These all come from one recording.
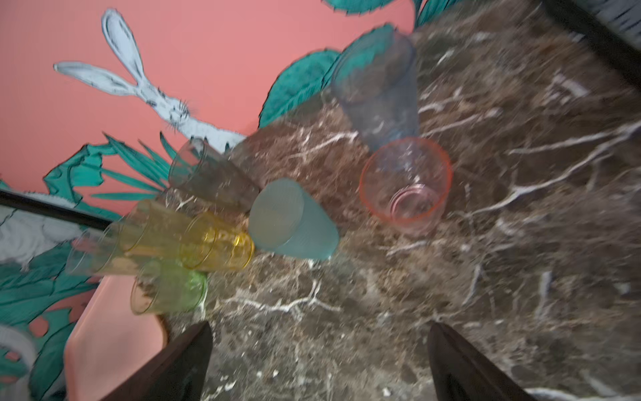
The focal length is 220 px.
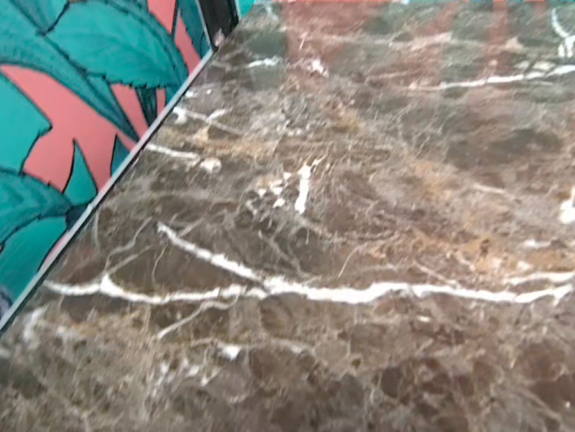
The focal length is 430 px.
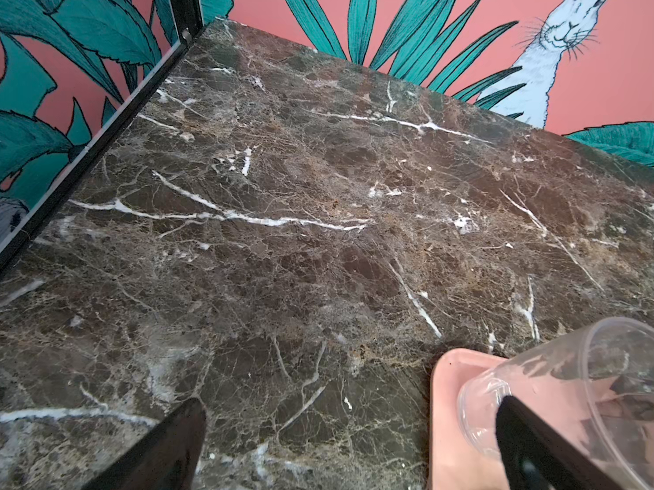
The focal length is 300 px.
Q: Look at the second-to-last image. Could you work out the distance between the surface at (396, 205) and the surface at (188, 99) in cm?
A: 20.0 centimetres.
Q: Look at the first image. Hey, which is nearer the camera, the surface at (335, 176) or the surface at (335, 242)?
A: The surface at (335, 242).
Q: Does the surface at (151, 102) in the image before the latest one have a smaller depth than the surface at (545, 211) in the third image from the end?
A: No.
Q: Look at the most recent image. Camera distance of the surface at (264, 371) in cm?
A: 24.8 centimetres.
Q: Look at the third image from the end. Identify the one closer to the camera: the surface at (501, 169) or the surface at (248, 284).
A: The surface at (501, 169).
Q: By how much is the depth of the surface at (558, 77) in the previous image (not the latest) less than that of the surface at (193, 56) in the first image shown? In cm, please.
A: 9.6 centimetres.
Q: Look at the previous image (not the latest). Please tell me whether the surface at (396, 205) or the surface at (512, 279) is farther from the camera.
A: The surface at (396, 205).
